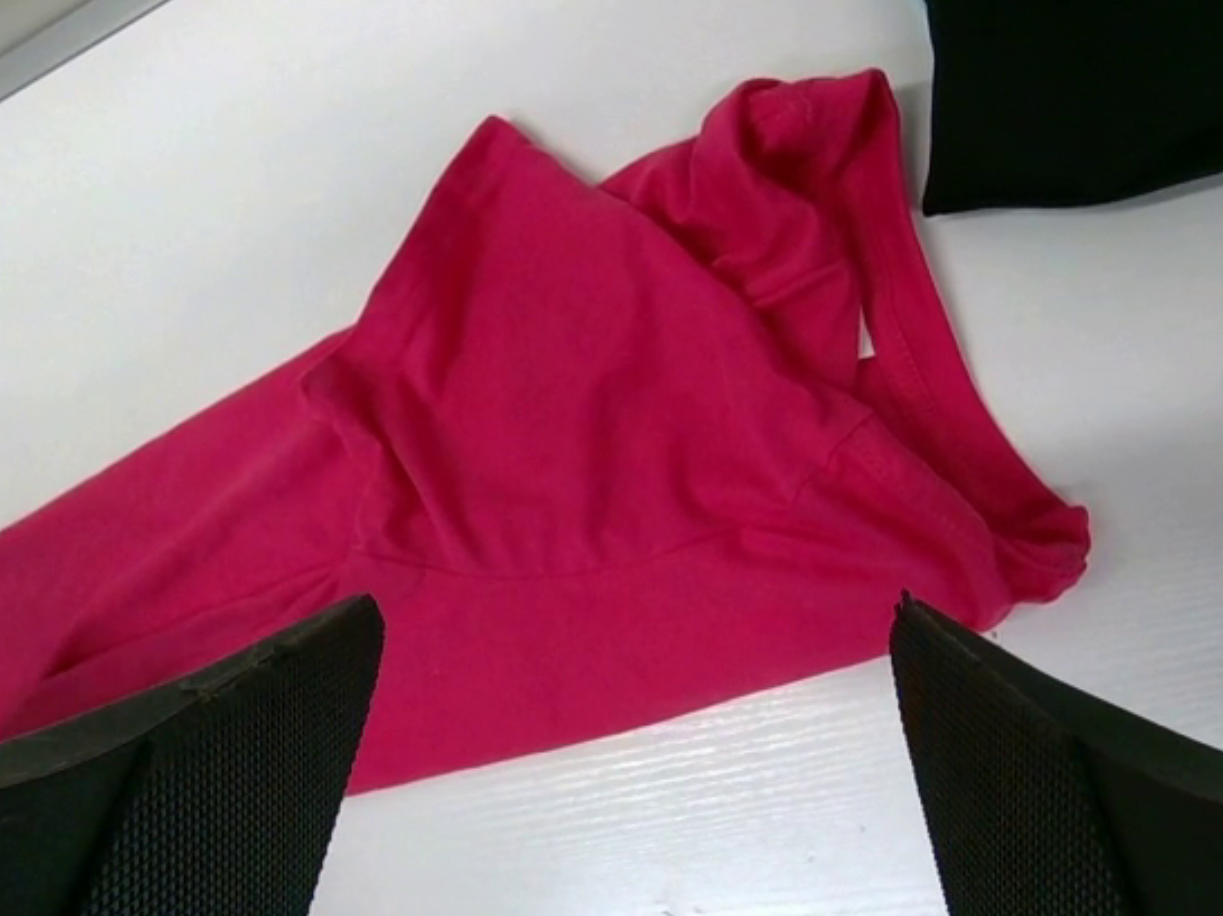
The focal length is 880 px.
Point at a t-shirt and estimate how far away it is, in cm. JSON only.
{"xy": [619, 482], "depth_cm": 31.4}
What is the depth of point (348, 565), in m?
0.35
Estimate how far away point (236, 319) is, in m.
0.40
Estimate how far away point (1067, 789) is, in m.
0.08
